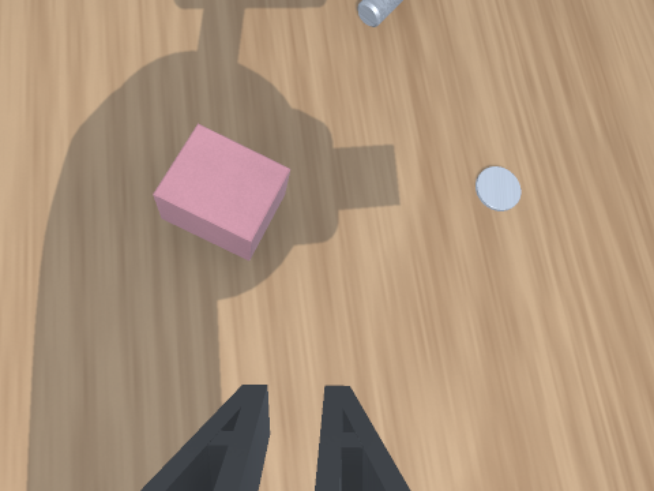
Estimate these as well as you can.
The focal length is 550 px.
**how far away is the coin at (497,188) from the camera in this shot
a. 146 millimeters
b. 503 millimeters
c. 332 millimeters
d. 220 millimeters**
d.

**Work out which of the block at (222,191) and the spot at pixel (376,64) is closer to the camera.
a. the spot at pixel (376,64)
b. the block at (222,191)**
b.

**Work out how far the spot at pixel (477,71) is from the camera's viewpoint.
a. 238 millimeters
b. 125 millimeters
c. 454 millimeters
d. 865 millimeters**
a.

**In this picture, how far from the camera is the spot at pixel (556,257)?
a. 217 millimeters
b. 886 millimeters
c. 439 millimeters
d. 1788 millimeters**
a.

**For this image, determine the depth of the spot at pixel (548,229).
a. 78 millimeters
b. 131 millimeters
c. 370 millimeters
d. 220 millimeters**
d.

